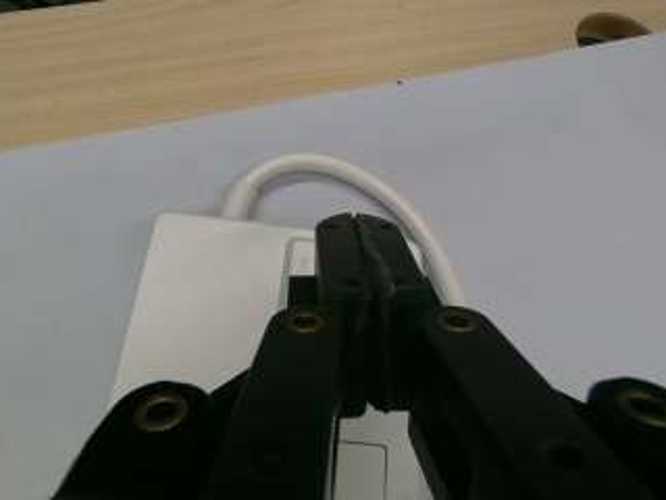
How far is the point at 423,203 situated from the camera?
17.8 centimetres

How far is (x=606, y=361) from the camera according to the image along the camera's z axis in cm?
16.2

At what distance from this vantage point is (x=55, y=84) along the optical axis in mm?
206

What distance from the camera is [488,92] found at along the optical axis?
0.20m

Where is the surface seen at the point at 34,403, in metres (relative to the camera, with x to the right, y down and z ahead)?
(-0.094, 0.048, 0.138)

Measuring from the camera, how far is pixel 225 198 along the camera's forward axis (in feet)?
0.56

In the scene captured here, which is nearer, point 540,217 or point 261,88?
point 540,217

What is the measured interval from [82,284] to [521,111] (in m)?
0.19

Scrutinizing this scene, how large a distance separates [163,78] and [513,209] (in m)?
0.17

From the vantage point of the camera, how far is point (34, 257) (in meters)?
0.16

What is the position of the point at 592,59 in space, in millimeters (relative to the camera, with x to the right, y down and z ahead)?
(123, -91, 217)

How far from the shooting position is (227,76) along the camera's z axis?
8.59 inches

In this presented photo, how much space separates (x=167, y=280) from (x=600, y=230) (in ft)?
0.54

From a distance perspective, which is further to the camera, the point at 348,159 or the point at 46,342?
the point at 348,159

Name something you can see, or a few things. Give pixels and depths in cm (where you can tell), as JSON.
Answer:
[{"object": "cable", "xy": [340, 165]}, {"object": "power strip", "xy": [202, 303], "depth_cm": 13.1}]

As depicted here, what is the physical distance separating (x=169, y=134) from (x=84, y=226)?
1.91 inches

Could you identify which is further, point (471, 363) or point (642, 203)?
point (642, 203)

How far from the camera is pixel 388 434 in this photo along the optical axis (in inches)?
4.81
